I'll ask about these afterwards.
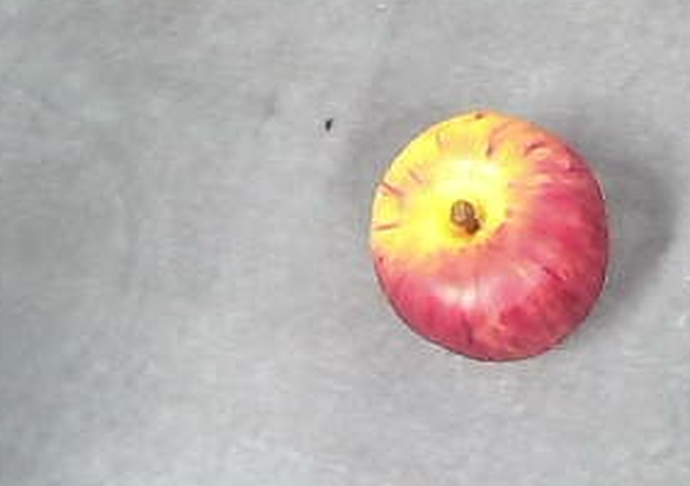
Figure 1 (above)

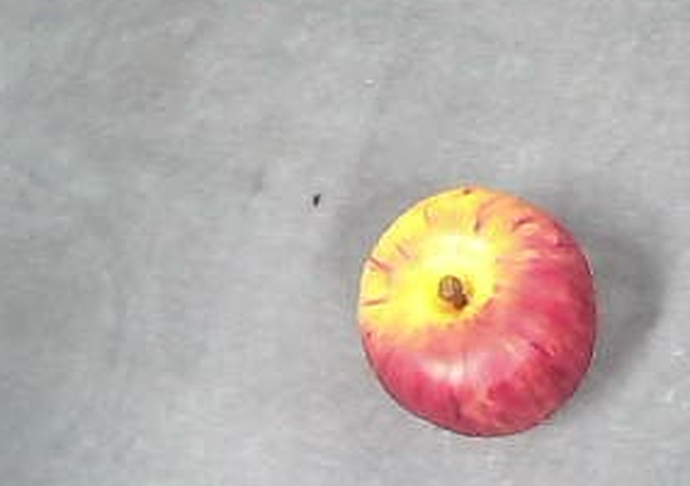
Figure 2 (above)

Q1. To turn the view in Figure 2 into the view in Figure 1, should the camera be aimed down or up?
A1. Down

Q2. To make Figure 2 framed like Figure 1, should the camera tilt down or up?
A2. Down

